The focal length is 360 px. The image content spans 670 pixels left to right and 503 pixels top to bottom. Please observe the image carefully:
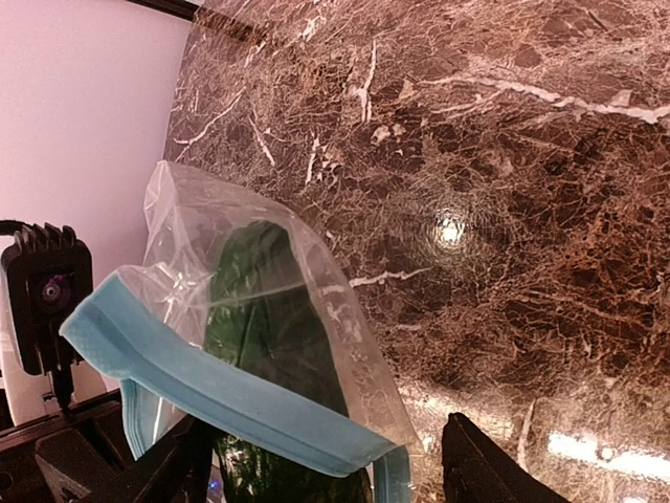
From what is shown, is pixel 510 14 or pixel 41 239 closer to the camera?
pixel 41 239

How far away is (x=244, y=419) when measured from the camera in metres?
0.065

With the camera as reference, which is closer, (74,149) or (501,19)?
(501,19)

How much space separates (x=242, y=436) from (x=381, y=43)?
0.267 metres

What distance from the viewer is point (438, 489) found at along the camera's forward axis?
0.183 meters

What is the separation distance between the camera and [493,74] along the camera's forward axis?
17.6cm

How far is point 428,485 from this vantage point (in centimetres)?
18.8

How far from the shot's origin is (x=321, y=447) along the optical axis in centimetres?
6.6

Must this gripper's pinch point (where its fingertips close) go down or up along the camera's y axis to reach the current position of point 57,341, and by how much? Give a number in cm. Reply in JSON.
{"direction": "up", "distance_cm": 1.9}

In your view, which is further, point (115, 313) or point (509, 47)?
point (509, 47)

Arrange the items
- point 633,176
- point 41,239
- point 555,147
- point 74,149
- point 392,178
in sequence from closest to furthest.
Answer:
1. point 41,239
2. point 633,176
3. point 555,147
4. point 392,178
5. point 74,149

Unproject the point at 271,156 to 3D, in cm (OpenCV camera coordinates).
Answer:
(-5.1, -9.0, 32.9)

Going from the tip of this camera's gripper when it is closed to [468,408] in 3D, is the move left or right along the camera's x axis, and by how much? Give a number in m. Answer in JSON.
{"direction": "right", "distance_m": 0.080}

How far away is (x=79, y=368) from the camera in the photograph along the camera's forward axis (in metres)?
0.122

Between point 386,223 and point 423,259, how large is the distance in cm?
3.6

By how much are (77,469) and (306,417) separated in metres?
0.092

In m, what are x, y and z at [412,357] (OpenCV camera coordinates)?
(0.053, 0.064, 0.208)

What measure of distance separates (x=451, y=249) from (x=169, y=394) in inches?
6.68

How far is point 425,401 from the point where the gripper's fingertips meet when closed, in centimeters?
12.7

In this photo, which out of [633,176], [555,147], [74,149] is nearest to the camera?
[633,176]

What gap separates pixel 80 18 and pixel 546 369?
2.769 feet

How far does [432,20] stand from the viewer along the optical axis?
8.08 inches

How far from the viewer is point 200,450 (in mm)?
85

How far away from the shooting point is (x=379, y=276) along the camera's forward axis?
23.1cm

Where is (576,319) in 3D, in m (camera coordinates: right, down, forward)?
(0.120, 0.032, 0.141)

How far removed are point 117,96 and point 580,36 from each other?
70.8 centimetres

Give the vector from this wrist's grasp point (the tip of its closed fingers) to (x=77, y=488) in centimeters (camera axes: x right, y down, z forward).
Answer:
(-8.3, 2.7, -1.2)
